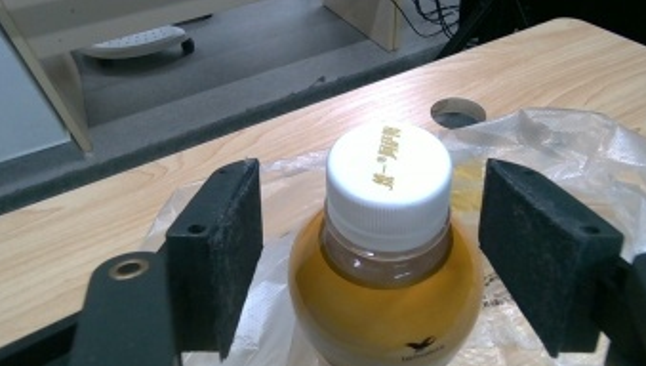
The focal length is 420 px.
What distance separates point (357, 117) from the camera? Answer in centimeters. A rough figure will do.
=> Approx. 38cm.
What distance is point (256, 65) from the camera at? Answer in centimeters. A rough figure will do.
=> Approx. 162cm.
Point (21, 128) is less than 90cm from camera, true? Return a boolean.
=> False
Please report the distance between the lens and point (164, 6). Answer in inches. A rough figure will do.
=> Approx. 46in.
